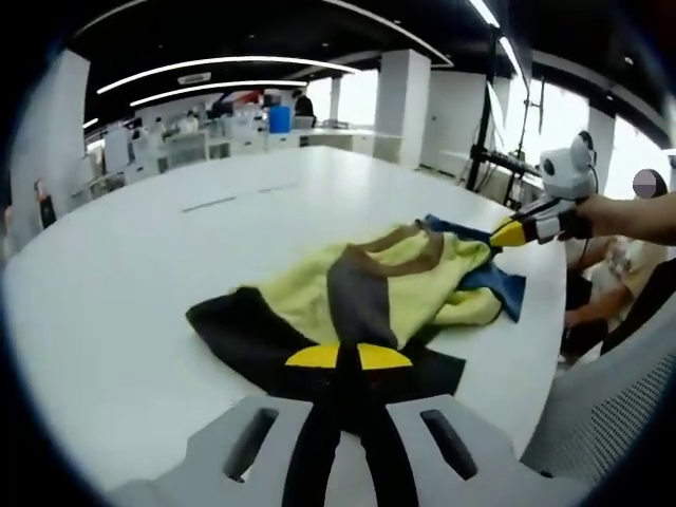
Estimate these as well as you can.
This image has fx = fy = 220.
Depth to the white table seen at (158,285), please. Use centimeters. around 18.7 cm
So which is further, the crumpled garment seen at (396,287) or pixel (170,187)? pixel (170,187)
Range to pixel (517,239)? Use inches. around 8.4 in
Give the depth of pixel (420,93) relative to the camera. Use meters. around 3.632 m
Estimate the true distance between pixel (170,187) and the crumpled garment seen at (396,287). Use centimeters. around 68.8 cm
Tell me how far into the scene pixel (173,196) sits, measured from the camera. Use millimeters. around 429 mm
